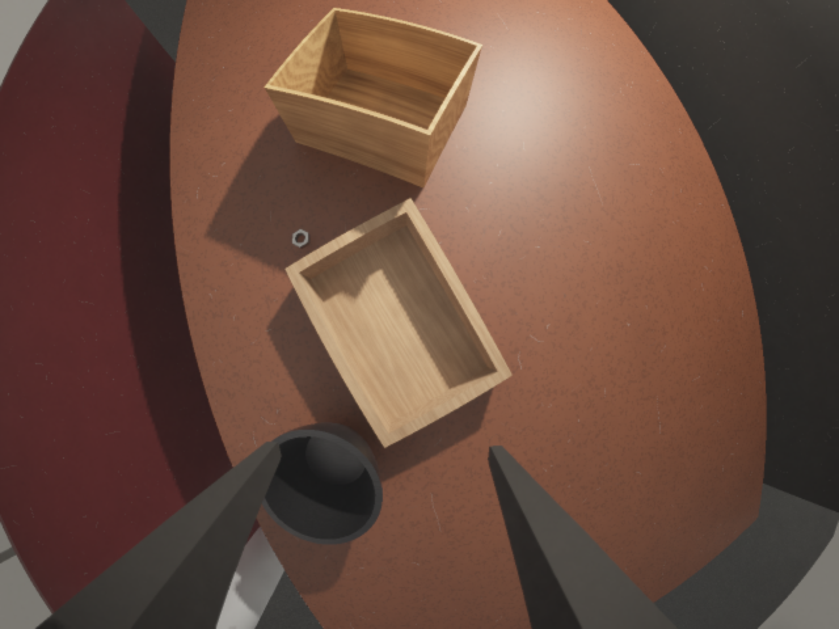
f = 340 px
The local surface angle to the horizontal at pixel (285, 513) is 83 degrees.
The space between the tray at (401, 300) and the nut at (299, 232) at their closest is 0.02 m.
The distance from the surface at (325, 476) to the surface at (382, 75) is 0.36 m.
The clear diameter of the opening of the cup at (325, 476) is 0.08 m.
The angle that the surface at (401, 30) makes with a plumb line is 1 degree.
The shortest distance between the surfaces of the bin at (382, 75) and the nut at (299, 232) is 0.07 m.
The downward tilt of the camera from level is 87 degrees.
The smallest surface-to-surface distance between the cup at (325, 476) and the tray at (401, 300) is 0.01 m.
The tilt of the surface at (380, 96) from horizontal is 0 degrees.
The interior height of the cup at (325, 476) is 0.06 m.
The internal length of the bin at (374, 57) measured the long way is 0.12 m.
